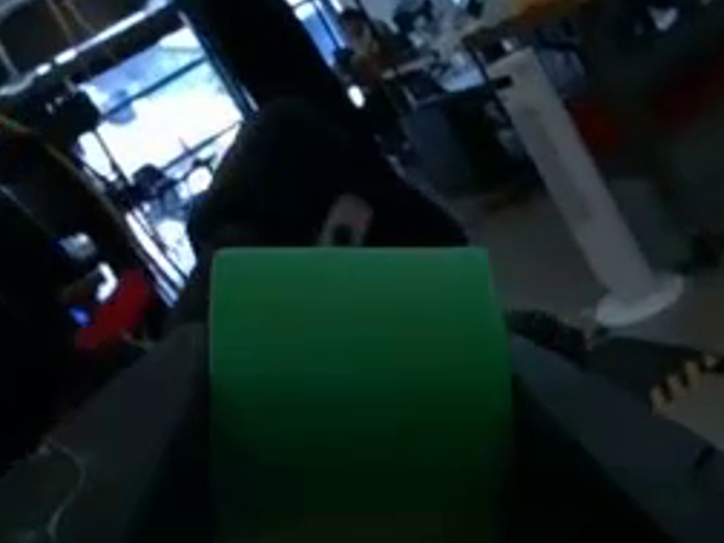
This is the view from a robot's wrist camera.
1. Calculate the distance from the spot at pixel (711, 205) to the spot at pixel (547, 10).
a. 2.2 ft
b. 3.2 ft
b.
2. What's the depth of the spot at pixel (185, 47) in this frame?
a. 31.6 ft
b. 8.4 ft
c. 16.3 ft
c.
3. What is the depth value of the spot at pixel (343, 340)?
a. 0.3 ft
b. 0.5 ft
a.
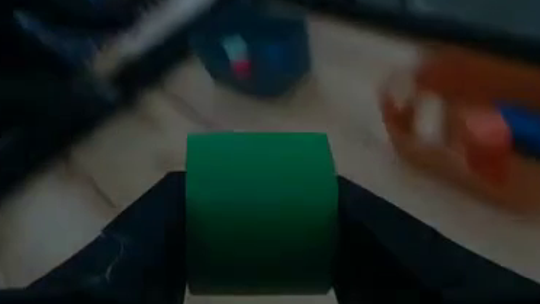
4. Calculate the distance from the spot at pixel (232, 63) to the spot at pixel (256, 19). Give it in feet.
0.2 ft.
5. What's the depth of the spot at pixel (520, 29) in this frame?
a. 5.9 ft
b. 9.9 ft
a.
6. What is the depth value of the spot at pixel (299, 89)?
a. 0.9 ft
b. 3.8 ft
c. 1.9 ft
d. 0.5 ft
c.
